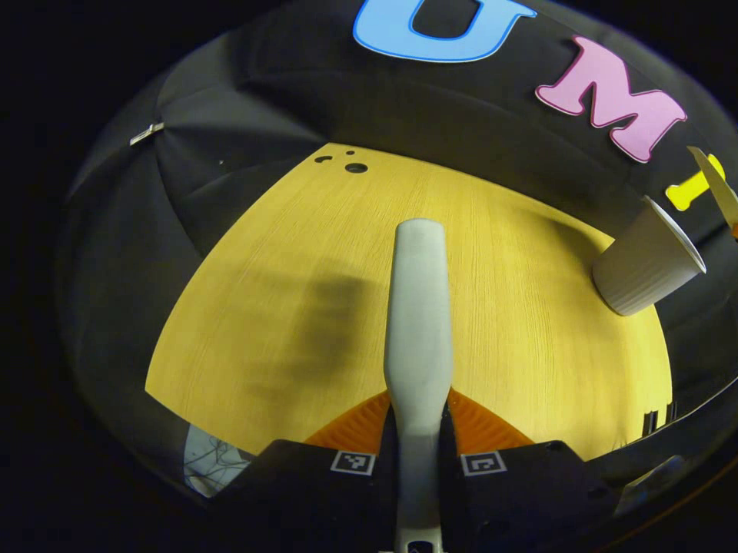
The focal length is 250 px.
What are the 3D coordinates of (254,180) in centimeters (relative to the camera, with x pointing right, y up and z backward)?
(-36.7, 32.9, -65.2)

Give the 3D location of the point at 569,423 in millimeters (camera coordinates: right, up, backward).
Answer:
(279, -252, -206)

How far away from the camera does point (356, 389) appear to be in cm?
26.1

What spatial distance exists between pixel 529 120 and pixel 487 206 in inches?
10.60

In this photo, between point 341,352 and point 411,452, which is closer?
point 411,452

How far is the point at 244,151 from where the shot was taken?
0.58m

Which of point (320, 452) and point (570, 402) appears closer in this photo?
point (320, 452)

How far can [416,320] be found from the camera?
121mm

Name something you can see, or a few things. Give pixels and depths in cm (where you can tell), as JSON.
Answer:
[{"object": "bin", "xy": [645, 261]}, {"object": "broom", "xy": [418, 307], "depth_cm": 12.4}, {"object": "knife", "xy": [723, 196]}, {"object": "table", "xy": [523, 322], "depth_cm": 32.1}]

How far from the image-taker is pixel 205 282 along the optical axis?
13.52 inches

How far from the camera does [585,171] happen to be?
1.255 ft

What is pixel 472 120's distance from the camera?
0.42 metres

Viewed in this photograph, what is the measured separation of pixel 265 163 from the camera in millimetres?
672

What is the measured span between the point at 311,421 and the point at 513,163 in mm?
719

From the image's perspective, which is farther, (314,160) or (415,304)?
(314,160)

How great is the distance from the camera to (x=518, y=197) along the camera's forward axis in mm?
554

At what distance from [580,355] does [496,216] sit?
0.38m

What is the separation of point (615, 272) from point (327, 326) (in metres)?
0.56
